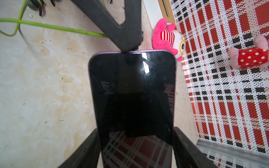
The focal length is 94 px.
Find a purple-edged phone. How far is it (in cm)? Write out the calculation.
Pixel: (132, 94)
Endpoints: (94, 109), (174, 109)
Span in pixels = 174 − 94 = 80 px
Real span ≈ 6.9 cm
Depth = focal length × real span / span in pixels = 94 × 6.9 / 80 = 8.1 cm
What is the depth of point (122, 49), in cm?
7.2
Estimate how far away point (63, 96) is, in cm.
19.1
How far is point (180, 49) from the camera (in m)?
0.411
